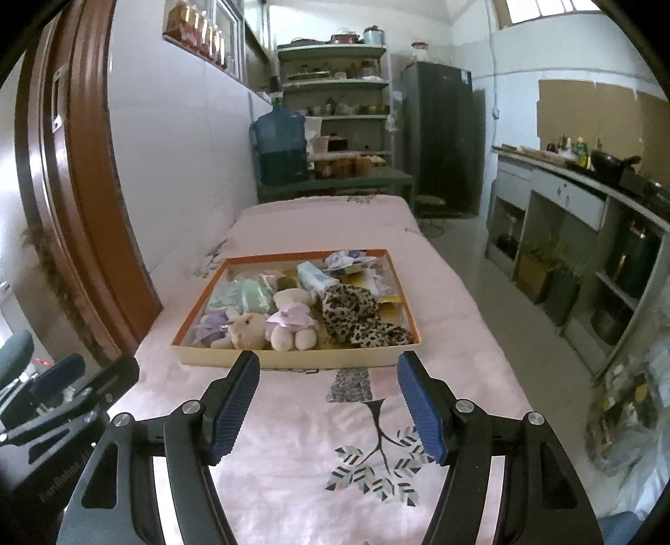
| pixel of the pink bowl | not in this picture |
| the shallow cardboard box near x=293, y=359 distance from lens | 27 centimeters |
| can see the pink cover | yes |
